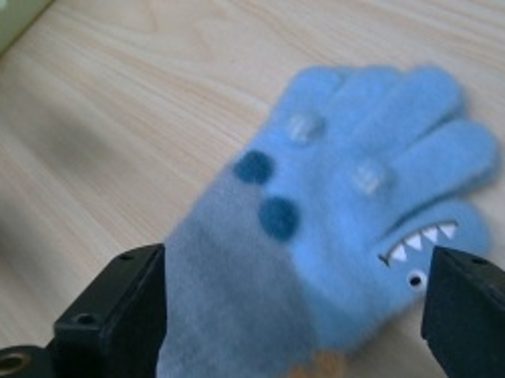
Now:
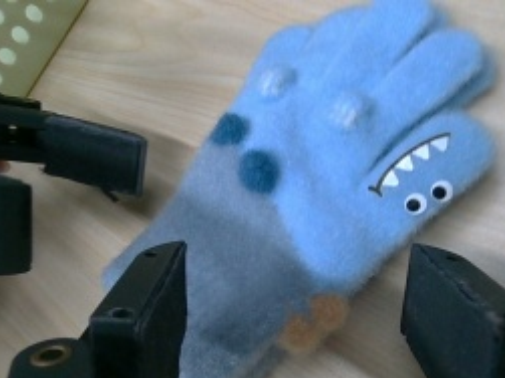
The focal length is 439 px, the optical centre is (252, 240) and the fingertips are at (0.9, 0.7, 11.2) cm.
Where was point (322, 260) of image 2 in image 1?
[330, 318]
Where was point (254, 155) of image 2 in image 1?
[279, 203]
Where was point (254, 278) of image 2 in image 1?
[263, 322]
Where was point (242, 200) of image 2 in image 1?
[257, 239]
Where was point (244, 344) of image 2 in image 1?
out of view
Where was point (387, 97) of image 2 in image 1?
[407, 172]
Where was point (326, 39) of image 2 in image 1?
[357, 94]
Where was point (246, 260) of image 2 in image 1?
[256, 302]
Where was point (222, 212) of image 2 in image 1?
[234, 245]
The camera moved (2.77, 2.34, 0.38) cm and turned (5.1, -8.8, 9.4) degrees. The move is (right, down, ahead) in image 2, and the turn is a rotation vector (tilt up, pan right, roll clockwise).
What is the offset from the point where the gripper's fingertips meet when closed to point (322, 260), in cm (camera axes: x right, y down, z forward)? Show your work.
Match in image 1: (330, 318)
Lens distortion: small
With the camera's turn undone = (330, 318) rotated by (-5.1, 8.8, -9.4) degrees = (420, 343)
Parallax in x = 420 - 322 = 98 px
Pixels from centre = 420 - 252 = 168 px
Depth = (focal length · move right - pixels from centre · move ahead) / parallax = (439 · 2.77 - 168 · 0.38) / 98 = (1216.03 - 63.84) / 98 = 1152.19 / 98 = 11.8 cm
Right of the camera = (x - centre x) · depth / focal length = (322 - 252) · 11.8 / 439 = 1.9 cm
Down from the camera = (y - centre y) · depth / focal length = (260 - 240) · 11.8 / 439 = 0.5 cm
From the fingertips = (right, down, depth) - fingertips = (1.9, 0.5, 11.8) - (0.9, 0.7, 11.2) = (1.0, -0.2, 0.6) cm
Would the fingertips close on that exact spot? maybe
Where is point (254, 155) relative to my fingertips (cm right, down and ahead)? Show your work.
Match in image 1: (279, 203)
Lens distortion: small
With the camera's turn undone = (279, 203) rotated by (-5.1, 8.8, -9.4) degrees = (344, 232)
Parallax in x = 344 - 254 = 90 px
Pixels from centre = 344 - 252 = 92 px
Depth = (focal length · move right - pixels from centre · move ahead) / parallax = (439 · 2.77 - 92 · 0.38) / 90 = (1216.03 - 34.96) / 90 = 1181.07 / 90 = 13.1 cm
Right of the camera = (x - centre x) · depth / focal length = (254 - 252) · 13.1 / 439 = 0.1 cm
Down from the camera = (y - centre y) · depth / focal length = (155 - 240) · 13.1 / 439 = -2.5 cm
From the fingertips = (right, down, depth) - fingertips = (0.1, -2.5, 13.1) - (0.9, 0.7, 11.2) = (-0.8, -3.2, 1.9) cm
Would the fingertips close on that exact spot? no
